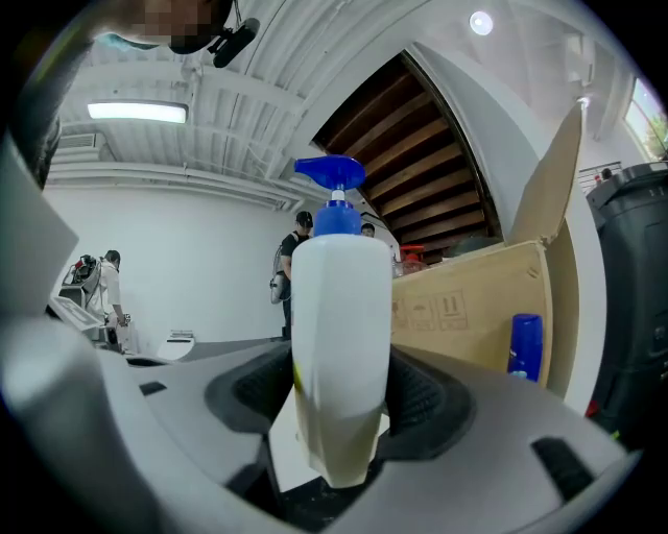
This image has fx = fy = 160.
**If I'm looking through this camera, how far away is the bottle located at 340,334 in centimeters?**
Depth: 6 cm.

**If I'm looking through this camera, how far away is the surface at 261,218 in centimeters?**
Depth: 246 cm.

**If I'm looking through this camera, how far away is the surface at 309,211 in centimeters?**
Depth: 297 cm.

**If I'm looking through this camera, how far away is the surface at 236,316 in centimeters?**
Depth: 199 cm.

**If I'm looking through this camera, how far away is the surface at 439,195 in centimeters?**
Depth: 160 cm.

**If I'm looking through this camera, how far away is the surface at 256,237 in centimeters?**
Depth: 236 cm.

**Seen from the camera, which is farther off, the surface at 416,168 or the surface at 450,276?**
The surface at 416,168, it's more distant.

